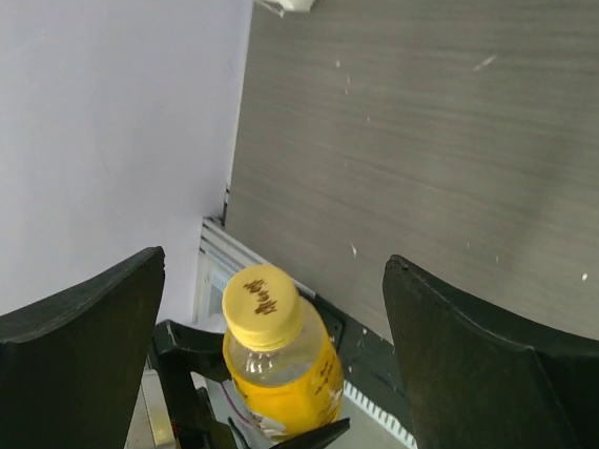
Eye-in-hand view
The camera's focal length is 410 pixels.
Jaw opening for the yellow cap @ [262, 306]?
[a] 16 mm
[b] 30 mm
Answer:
b
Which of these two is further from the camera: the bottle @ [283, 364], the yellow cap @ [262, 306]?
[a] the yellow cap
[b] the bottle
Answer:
b
